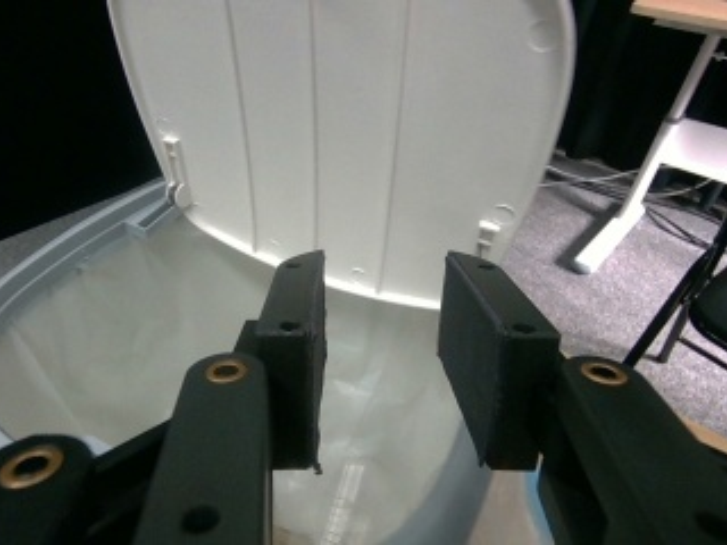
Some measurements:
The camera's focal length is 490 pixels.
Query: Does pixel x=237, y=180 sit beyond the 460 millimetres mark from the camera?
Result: no
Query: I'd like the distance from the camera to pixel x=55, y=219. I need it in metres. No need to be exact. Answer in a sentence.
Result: Pixel x=55, y=219 is at a depth of 1.43 metres.
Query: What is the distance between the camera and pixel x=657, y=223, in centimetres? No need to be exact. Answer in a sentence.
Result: From the lens, pixel x=657, y=223 is about 181 centimetres away.
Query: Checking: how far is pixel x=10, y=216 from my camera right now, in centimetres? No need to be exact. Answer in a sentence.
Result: Pixel x=10, y=216 has a depth from the camera of 132 centimetres.
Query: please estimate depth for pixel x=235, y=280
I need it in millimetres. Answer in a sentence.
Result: Pixel x=235, y=280 appears at a camera distance of 290 millimetres.
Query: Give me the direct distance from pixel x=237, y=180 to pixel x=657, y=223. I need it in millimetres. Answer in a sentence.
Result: The vector from pixel x=237, y=180 to pixel x=657, y=223 has a length of 1940 millimetres.
